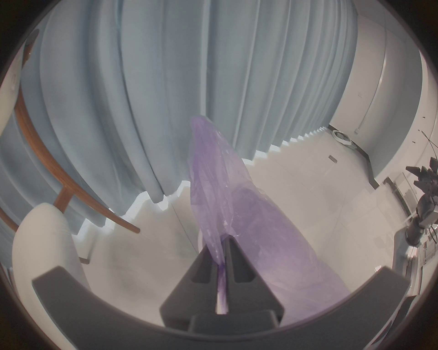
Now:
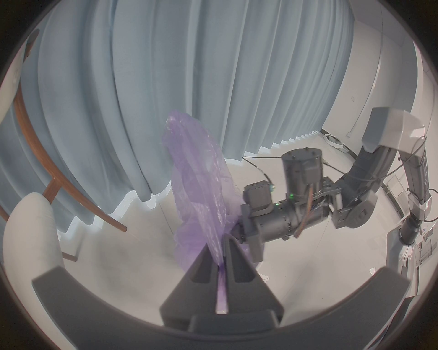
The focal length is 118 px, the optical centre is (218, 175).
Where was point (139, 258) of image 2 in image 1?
[153, 259]
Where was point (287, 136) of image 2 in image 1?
[296, 133]
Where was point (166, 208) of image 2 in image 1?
[178, 209]
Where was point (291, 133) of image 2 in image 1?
[300, 131]
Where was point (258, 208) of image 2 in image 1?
moved
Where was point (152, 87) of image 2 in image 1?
[164, 87]
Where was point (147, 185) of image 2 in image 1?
[159, 187]
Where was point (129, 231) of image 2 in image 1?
[142, 232]
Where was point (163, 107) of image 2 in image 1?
[175, 108]
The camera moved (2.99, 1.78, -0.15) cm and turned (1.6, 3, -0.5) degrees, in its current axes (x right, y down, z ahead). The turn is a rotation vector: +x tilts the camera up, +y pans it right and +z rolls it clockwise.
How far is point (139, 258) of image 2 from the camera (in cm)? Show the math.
Match in image 1: (153, 259)
Lens distortion: too large to triangulate
Estimated depth ~ 36.1 cm
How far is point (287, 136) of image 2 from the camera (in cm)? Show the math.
Match in image 1: (296, 133)
Lens distortion: too large to triangulate
Estimated depth ~ 108.4 cm
